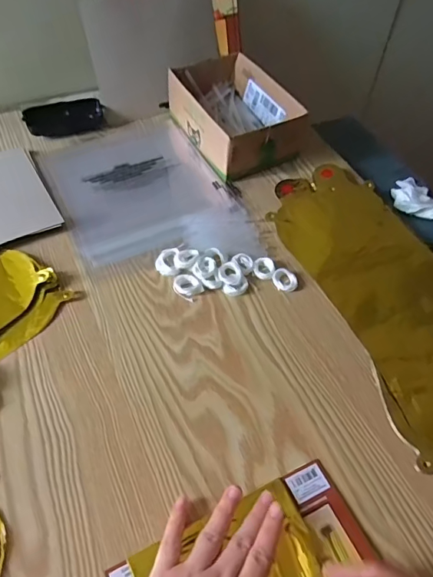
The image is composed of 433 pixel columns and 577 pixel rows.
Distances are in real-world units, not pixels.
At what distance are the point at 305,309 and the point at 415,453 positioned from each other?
175 millimetres

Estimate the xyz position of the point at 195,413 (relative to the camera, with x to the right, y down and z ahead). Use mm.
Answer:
(-20, 116, 426)

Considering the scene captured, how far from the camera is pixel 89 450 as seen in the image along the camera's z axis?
1.324 ft

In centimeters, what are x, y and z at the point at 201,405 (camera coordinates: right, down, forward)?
(-1.4, 11.0, 43.0)

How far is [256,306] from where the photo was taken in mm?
502

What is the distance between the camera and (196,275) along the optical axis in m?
0.514

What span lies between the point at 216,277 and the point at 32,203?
26.0 centimetres

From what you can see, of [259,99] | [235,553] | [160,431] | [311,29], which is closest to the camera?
[235,553]

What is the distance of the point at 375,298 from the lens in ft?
1.656

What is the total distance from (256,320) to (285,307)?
0.038 meters

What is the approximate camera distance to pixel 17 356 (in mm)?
457

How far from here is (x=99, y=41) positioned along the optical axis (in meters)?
0.659

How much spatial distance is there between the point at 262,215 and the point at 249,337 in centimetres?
18.4

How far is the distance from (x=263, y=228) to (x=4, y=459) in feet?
1.235

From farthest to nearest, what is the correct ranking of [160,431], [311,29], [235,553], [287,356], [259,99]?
[311,29]
[259,99]
[287,356]
[160,431]
[235,553]

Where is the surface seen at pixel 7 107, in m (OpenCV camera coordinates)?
(-0.333, -0.288, 0.729)

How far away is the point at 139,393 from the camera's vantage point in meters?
0.436

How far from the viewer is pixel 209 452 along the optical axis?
0.406 meters

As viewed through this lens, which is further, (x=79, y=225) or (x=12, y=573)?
(x=79, y=225)

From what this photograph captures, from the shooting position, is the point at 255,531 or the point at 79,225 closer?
the point at 255,531

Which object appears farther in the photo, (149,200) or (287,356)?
(149,200)

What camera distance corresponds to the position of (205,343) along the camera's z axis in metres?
0.473

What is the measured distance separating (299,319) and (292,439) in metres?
0.133
